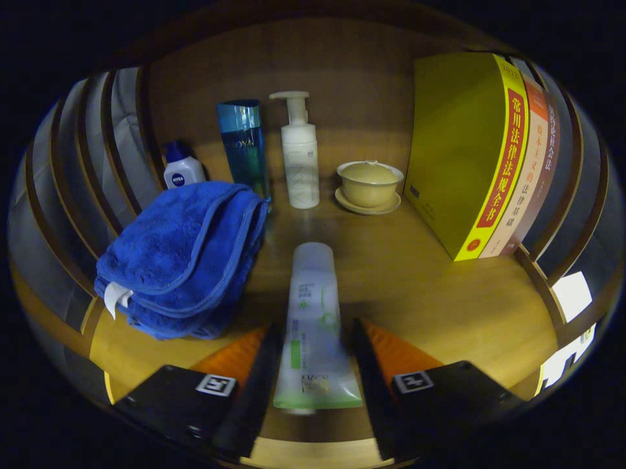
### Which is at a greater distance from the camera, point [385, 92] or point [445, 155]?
point [385, 92]

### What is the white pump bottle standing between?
It stands between a teal bottle and a small cream lidded bowl.

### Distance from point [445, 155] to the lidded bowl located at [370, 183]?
around 10.8 centimetres

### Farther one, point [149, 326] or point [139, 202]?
point [139, 202]

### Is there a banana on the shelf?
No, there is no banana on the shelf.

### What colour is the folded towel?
Bright blue

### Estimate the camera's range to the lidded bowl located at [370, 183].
around 26.2 centimetres

